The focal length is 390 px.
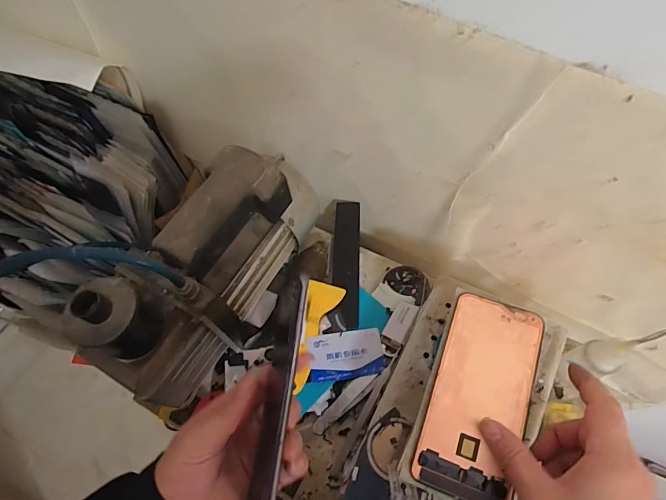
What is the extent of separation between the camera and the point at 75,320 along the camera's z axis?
0.914ft

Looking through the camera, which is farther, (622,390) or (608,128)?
(622,390)

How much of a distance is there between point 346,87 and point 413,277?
0.23m

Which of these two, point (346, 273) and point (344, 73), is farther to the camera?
point (346, 273)

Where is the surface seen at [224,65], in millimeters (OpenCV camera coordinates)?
(-141, -235, 525)

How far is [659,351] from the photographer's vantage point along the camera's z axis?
1.565 feet

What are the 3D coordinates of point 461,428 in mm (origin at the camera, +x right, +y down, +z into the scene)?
(100, 140, 290)

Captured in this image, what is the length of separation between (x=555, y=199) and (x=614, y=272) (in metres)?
0.12

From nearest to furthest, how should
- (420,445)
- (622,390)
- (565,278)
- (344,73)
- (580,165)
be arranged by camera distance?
(420,445)
(580,165)
(344,73)
(565,278)
(622,390)

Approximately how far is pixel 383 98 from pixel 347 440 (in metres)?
0.36

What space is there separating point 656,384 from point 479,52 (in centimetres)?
53.8

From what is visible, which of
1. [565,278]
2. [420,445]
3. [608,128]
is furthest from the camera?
[565,278]

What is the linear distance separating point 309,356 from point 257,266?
120 mm

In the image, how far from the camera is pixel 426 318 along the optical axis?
0.39 meters

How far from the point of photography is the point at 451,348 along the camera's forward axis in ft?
1.05

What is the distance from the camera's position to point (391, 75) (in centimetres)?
38.0

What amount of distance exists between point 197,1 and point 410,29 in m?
0.25

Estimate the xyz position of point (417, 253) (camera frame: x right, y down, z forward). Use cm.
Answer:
(12.3, 0.7, 56.5)

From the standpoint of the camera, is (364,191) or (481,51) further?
(364,191)

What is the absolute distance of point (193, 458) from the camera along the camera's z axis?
9.14 inches

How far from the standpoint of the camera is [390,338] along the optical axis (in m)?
0.44

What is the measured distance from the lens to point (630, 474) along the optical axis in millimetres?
220

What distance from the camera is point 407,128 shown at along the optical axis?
0.42 metres
